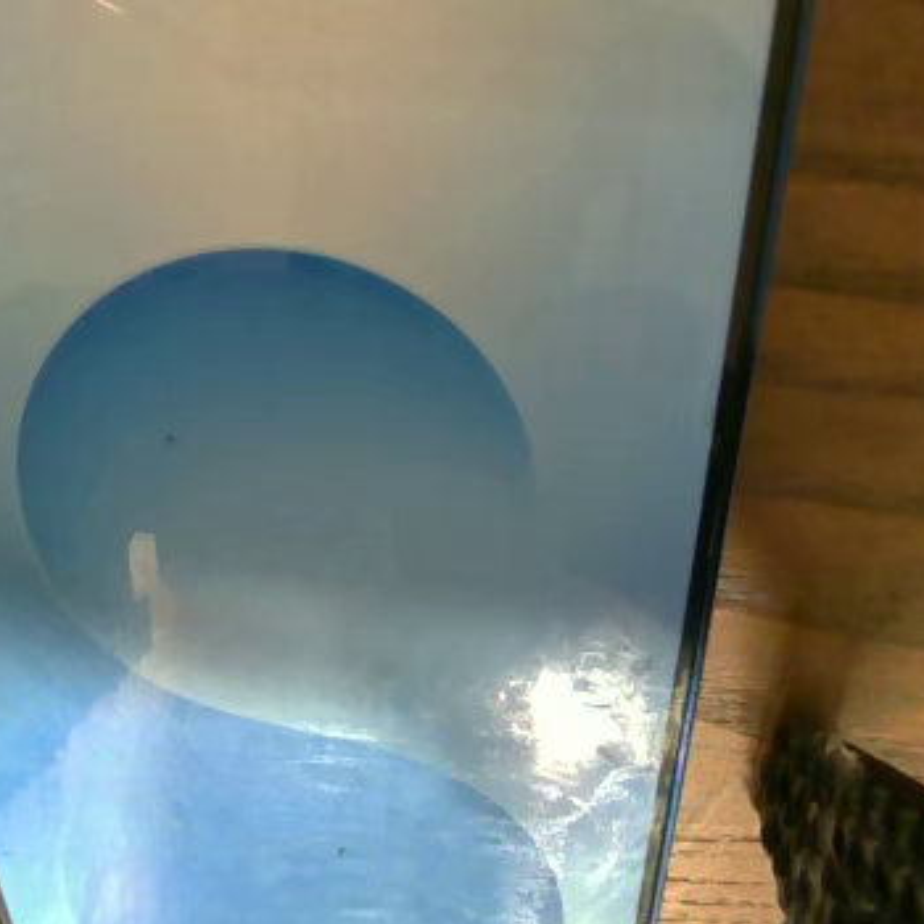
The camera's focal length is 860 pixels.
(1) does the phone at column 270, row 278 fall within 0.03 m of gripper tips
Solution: No
